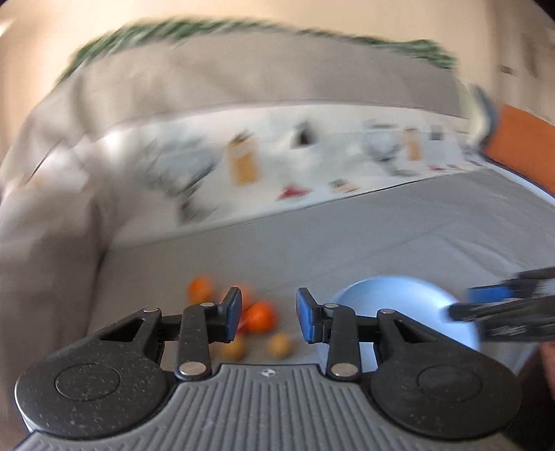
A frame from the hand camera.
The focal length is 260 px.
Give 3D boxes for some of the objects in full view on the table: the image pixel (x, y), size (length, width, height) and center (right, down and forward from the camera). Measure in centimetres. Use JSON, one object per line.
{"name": "orange fruit", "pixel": [280, 346], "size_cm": [2.6, 2.3, 2.6], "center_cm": [0.4, 13.8, 26.8]}

